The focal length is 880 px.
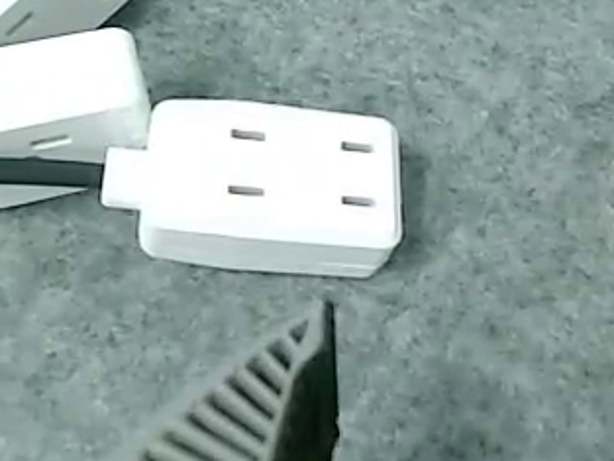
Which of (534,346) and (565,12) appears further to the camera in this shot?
(565,12)

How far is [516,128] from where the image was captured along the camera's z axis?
20.8cm

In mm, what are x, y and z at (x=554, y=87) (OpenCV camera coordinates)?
(61, -35, 212)

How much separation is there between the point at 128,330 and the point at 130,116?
44mm

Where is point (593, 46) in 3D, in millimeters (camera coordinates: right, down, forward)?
(73, -47, 218)

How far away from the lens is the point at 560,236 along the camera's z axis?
0.642ft

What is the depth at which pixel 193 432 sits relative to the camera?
0.102m

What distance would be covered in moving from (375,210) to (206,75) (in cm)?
6.4

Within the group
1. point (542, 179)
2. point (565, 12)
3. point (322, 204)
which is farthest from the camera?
point (565, 12)

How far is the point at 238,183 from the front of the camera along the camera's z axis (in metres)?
0.177

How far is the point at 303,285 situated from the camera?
0.195m

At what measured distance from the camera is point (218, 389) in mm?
109

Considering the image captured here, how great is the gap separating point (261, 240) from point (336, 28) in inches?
2.83

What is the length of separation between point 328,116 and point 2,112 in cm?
6.4

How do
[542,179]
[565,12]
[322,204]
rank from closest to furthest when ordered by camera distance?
[322,204]
[542,179]
[565,12]

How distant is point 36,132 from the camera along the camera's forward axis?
186mm

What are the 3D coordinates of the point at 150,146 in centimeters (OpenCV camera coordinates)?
(-3.0, -1.7, 17.8)

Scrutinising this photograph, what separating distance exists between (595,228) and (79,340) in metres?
0.114

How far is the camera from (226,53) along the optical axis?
221mm

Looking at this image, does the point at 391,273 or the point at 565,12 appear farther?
the point at 565,12

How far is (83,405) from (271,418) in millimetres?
92

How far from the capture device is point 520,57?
21.7 centimetres

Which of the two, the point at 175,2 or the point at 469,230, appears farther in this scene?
the point at 175,2
